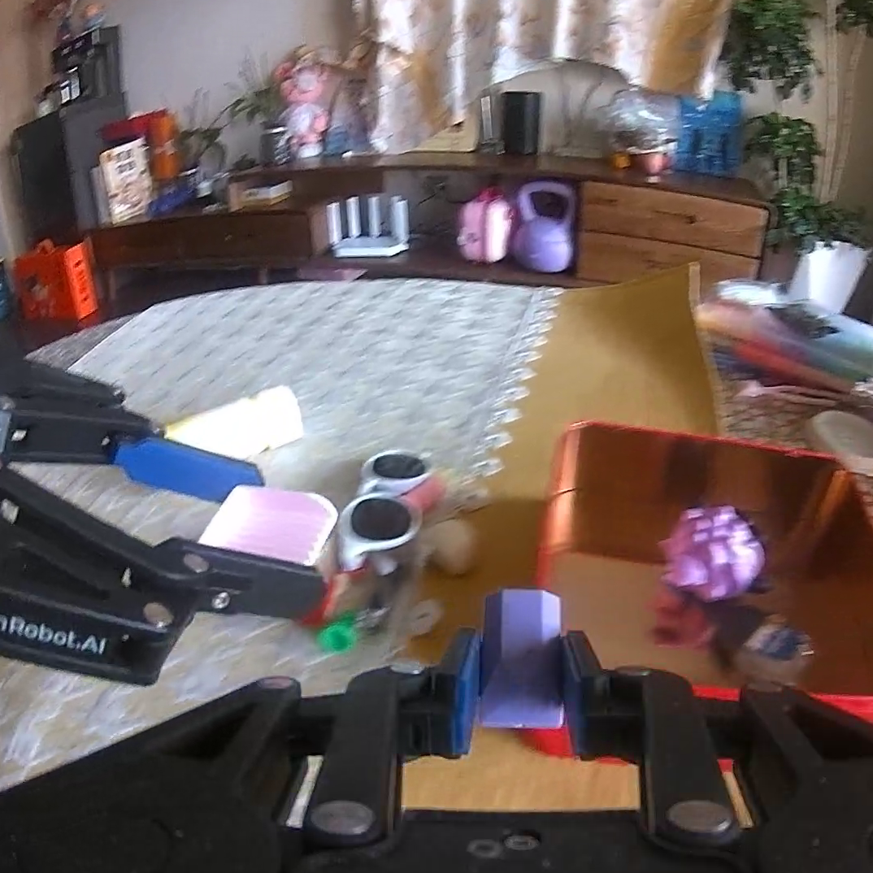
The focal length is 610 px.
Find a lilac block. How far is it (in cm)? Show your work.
Pixel: (523, 663)
Edges: (520, 589), (520, 730)
Apparent size = 730 - 589 = 141 px
Physical size ≈ 3.4 cm
Depth = focal length * physical size / apparent size = 610 * 3.4 / 141 = 14.7 cm
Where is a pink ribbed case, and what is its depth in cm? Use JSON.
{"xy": [273, 525], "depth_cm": 19.0}
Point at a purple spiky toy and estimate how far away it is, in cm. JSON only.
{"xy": [714, 553], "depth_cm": 29.4}
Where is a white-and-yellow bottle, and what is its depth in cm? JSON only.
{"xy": [245, 427], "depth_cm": 39.7}
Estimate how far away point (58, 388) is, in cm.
15.7
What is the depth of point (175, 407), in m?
0.477
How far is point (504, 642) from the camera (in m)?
0.139
